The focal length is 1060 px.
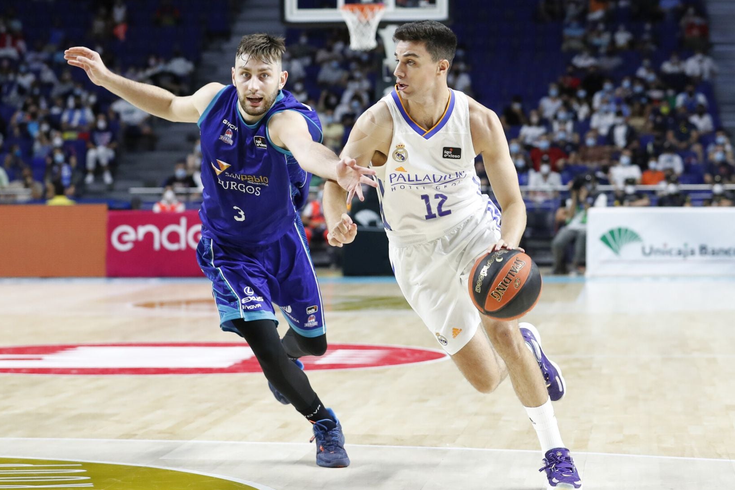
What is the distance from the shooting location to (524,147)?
20588mm

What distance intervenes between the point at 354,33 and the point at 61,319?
546 centimetres

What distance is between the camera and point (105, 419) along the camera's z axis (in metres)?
6.00

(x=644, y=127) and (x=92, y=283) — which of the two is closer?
(x=92, y=283)

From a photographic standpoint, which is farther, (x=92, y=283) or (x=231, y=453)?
(x=92, y=283)

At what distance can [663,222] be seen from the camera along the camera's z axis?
1620 cm

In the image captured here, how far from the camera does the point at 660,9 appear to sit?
77.8 ft

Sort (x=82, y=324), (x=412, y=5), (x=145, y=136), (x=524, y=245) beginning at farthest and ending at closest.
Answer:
(x=145, y=136) → (x=524, y=245) → (x=412, y=5) → (x=82, y=324)

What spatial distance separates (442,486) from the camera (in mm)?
4469

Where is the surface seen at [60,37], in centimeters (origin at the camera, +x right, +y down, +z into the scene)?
(-733, -494, 2521)

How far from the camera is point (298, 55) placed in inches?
945

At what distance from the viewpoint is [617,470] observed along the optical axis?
471cm

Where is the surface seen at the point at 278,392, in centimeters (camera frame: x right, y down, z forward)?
(-48, 79, 567)

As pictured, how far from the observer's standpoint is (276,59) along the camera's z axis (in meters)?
4.89

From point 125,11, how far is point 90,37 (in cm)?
105

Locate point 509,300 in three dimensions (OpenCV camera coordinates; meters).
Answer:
(0.58, 0.23, 4.34)

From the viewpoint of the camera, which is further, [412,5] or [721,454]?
[412,5]

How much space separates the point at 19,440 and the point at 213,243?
1.47m

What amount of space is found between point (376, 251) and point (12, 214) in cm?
586

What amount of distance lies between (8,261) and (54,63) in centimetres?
894

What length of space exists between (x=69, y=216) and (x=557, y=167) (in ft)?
29.4

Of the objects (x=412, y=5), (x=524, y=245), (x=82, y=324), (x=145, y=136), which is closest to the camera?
(x=82, y=324)

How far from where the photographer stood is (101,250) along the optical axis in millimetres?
17050
